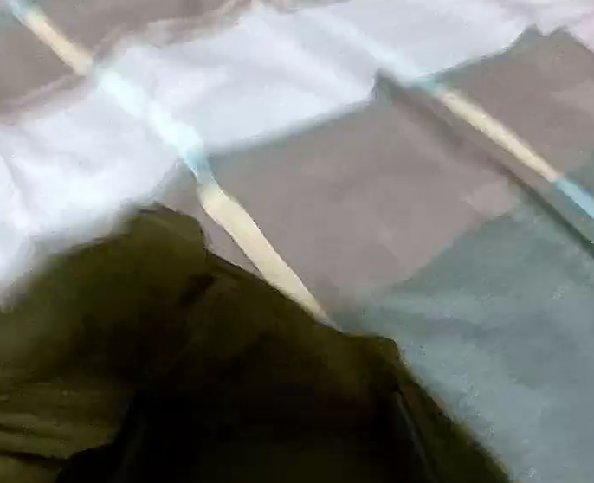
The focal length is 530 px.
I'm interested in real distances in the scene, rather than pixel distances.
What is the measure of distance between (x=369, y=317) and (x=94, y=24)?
0.324 meters

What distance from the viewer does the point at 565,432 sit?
0.629 feet

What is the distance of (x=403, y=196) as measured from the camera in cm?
26.6

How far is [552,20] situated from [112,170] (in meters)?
0.398

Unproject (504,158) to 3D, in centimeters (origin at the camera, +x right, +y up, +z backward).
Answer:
(12.0, 4.9, -29.0)

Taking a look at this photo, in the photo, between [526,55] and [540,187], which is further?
[526,55]

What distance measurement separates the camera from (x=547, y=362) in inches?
8.34

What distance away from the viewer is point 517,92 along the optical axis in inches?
13.24

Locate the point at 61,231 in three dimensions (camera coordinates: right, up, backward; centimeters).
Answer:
(-11.5, 0.6, -24.5)

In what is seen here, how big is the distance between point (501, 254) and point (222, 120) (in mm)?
169

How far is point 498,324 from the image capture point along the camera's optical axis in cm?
22.2

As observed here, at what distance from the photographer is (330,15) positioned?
38.7 centimetres

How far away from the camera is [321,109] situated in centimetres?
31.0

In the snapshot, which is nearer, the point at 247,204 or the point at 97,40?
the point at 247,204

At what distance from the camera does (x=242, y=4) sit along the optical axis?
15.57 inches

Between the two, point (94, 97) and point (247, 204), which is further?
point (94, 97)

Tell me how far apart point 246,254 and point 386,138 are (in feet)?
0.369

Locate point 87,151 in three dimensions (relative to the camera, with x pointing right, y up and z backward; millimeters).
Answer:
(-118, 52, -283)

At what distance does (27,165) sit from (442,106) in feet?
0.823

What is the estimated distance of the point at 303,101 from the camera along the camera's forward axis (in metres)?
0.313

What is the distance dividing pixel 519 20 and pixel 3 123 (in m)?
0.412
